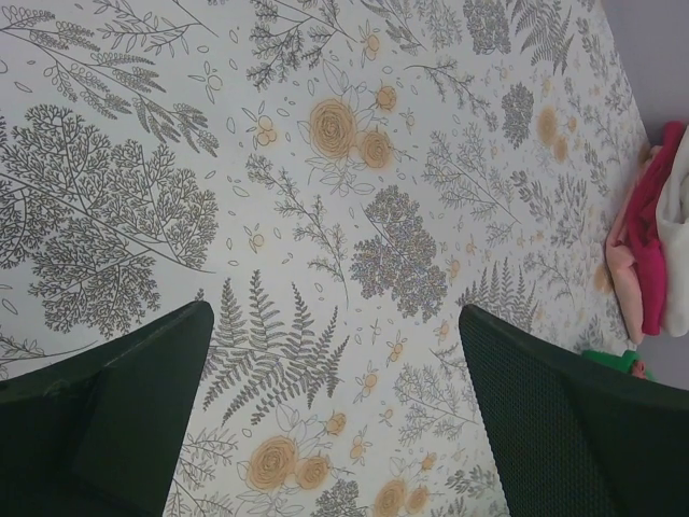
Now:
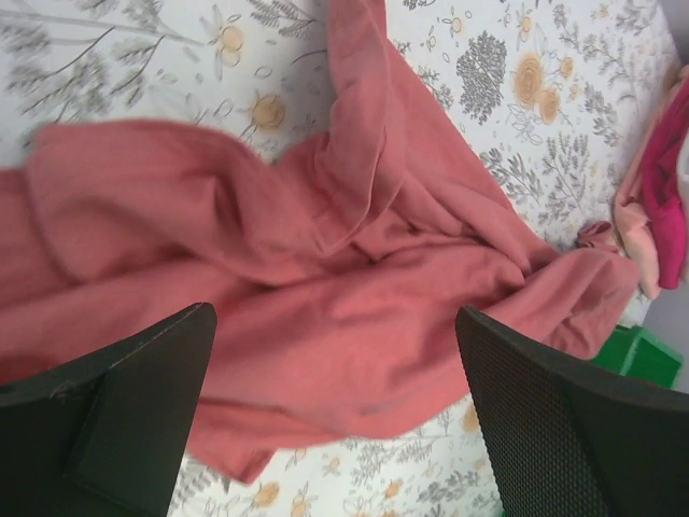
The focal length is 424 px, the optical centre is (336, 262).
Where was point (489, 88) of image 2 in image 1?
[521, 124]
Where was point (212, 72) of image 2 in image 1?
[359, 60]
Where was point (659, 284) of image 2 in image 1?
[643, 329]
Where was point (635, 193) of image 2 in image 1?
[623, 237]
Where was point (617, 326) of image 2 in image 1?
[607, 354]
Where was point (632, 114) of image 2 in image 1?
[617, 173]
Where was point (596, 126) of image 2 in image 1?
[593, 176]
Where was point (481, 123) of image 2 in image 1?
[515, 148]
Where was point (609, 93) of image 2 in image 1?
[601, 153]
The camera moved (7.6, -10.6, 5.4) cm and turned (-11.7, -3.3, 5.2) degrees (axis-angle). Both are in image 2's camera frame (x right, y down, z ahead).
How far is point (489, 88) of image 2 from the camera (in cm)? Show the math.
In image 1: (521, 124)
Lens distortion: small
Without the rotation = (521, 124) rotated by (11.7, 3.3, -5.2) degrees = (552, -6)
Parallax in y = -6 - 88 = -94 px
Pixels from centre = -6 - 262 = -268 px
Depth = (focal length * move down - pixels from centre * move ahead) / parallax = (424 * (-10.6) - (-268) * 5.4) / (-94) = (-4494.4 - (-1447.2)) / (-94) = -3047.2 / (-94) = 32.4 cm
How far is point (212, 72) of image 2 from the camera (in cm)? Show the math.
In image 1: (359, 60)
Lens distortion: small
Without the rotation = (359, 60) rotated by (11.7, 3.3, -5.2) degrees = (363, -63)
Parallax in x = 363 - 212 = 151 px
Pixels from centre = 363 - 336 = 27 px
Depth = (focal length * move right - pixels from centre * move ahead) / parallax = (424 * 7.6 - 27 * 5.4) / 151 = (3222.4 - 145.8) / 151 = 3076.6 / 151 = 20.4 cm
